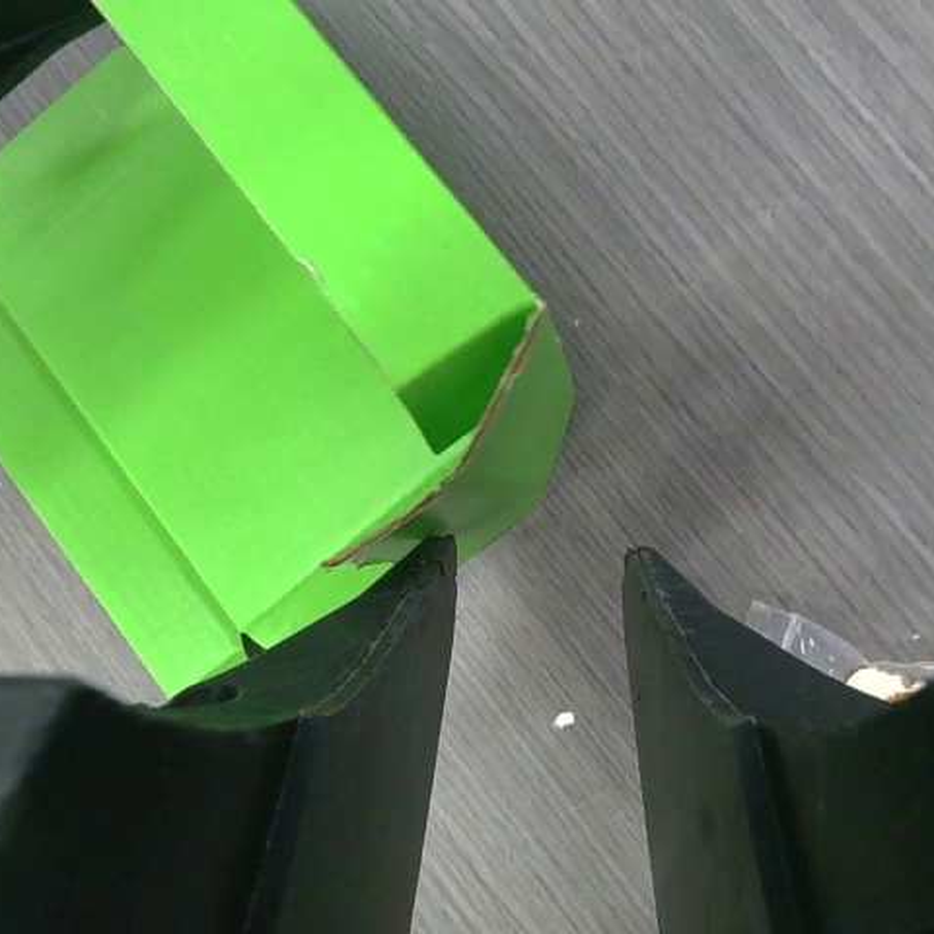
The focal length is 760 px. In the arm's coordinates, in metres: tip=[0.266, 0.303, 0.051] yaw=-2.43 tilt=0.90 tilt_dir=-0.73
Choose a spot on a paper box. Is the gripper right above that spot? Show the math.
Paper box: pixel (250, 360)
Going straight down, the gripper lands at: (560, 543)
Gap right in the picture ≈ -0.078 m
Gap up in the picture ≈ 0.045 m
Picture right, in the arm's axes = (cos(yaw), sin(yaw)) = (cos(-2.43), sin(-2.43)) = (-0.757, -0.653)
Picture up, in the arm's axes = (-sin(yaw), cos(yaw)) = (0.653, -0.757)
Move = gap right × picture right + gap up × picture up = -0.078 × (-0.757, -0.653) + 0.045 × (0.653, -0.757) = (0.088, 0.017) m
New position = tip + move = (0.266, 0.303) + (0.088, 0.017) = (0.354, 0.320) m
Distance to move = √(0.088² + 0.017²) = 0.090 m
Lined up (within 0.02 m)? 0.090 ≥ 0.02, so no
